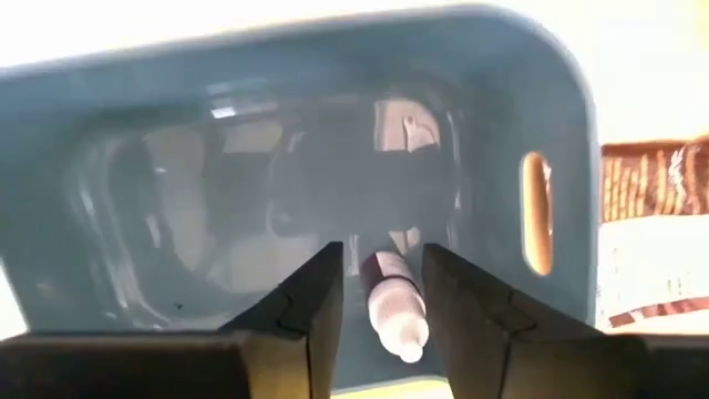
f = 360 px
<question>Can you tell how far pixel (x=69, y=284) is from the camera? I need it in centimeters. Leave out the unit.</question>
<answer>11.9</answer>
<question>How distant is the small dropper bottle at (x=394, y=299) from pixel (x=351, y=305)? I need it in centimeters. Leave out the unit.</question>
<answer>3.8</answer>
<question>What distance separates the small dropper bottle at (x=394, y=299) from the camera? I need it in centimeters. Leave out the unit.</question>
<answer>10.8</answer>
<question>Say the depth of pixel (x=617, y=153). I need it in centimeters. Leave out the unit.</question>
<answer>13.9</answer>
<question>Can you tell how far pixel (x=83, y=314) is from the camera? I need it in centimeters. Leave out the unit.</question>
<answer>12.4</answer>
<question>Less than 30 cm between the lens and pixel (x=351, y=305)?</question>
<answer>Yes.</answer>
